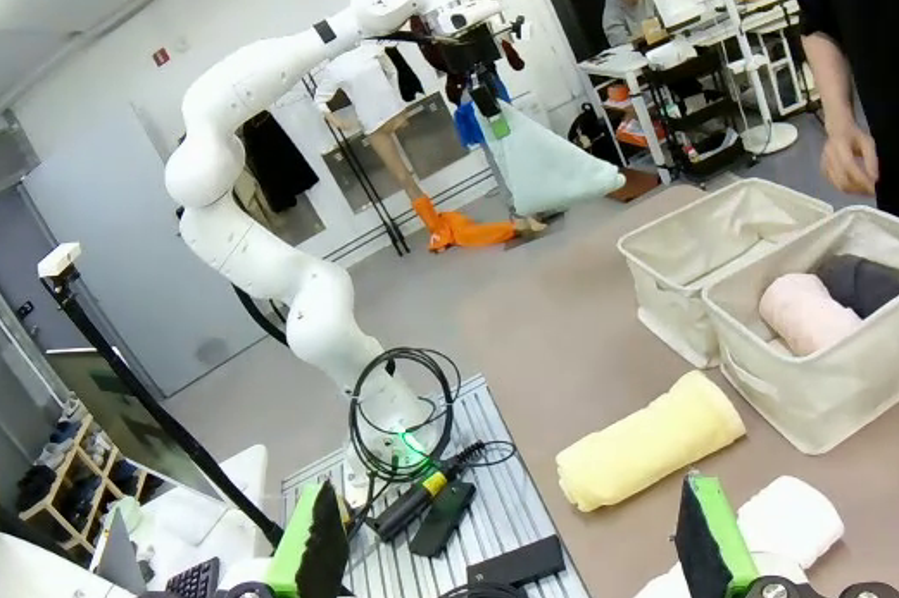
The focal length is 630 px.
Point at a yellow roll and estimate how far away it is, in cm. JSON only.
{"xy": [691, 423], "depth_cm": 69.3}
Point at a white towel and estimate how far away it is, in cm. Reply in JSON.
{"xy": [789, 523], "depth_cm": 51.7}
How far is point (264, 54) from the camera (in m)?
0.856
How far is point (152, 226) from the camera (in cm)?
371.4
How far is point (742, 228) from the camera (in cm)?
100.9
